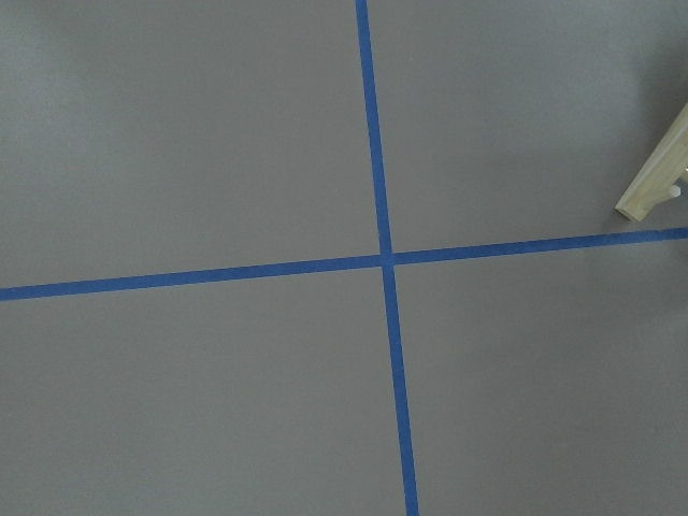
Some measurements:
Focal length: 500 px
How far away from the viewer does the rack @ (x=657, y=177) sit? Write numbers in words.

sixteen inches

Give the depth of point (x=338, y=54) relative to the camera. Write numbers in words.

seventeen inches

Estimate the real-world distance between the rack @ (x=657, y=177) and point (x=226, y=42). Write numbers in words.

fifteen inches

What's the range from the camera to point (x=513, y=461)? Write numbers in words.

sixteen inches

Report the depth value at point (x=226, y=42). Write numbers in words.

seventeen inches

